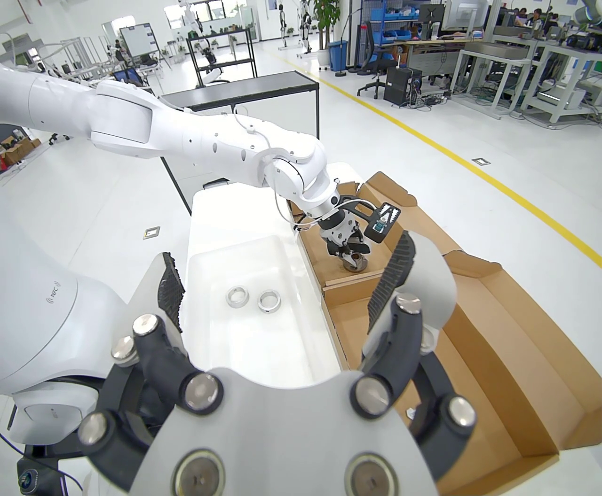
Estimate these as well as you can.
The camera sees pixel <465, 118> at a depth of 2.7 metres.
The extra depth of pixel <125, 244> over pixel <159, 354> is 1.6 metres.
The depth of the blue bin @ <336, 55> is 4.5 metres.
